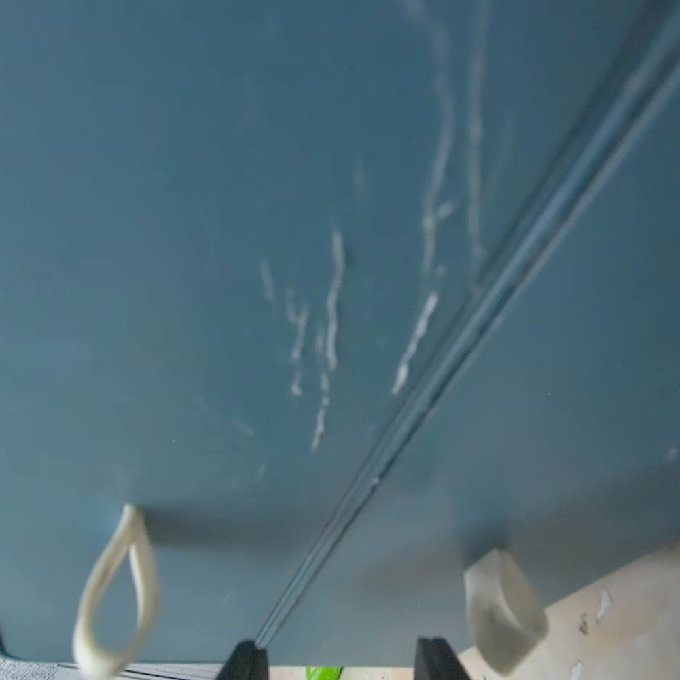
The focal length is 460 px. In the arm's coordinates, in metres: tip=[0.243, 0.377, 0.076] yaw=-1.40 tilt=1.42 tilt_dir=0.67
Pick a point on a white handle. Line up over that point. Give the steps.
White handle: at (100, 663)
Spot straight below the gripper: (612, 655)
Gap right in the image ≈ 0.014 m, after correcting for the viewing angle (in raw pixels, the point is left of the landing spot)
Gap up in the image ≈ -0.006 m
Image right, in the arm's axes = (cos(yaw), sin(yaw)) = (cos(-1.40), sin(-1.40)) = (0.170, -0.985)
Image up, in the arm's axes = (-sin(yaw), cos(yaw)) = (0.985, 0.170)
Move = gap right * image right + gap up * image up = 0.014 * (0.170, -0.985) + (-0.006) * (0.985, 0.170) = (-0.004, -0.015) m
Goal = tip + move = (0.243, 0.377) + (-0.004, -0.015) = (0.239, 0.362) m
Length of the move = sqrt((-0.004)^2 + (-0.015)^2) = 0.016 m
Lined up before the move (within 0.02 m)? 0.016 < 0.02, so yes
